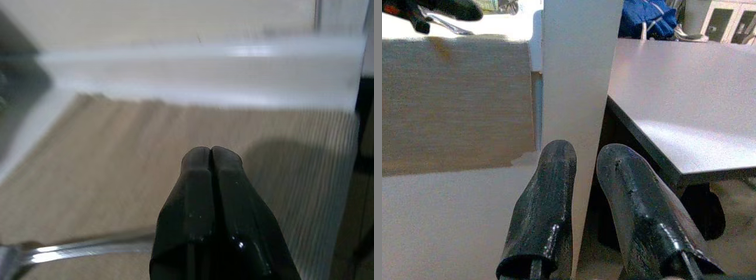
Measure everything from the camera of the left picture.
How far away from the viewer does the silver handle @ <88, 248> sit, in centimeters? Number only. 12.9
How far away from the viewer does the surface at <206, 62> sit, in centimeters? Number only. 14.8
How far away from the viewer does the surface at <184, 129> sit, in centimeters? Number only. 15.6
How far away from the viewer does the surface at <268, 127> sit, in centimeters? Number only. 13.2
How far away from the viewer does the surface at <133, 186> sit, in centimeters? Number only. 14.4
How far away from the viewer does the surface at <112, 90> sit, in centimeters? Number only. 21.7
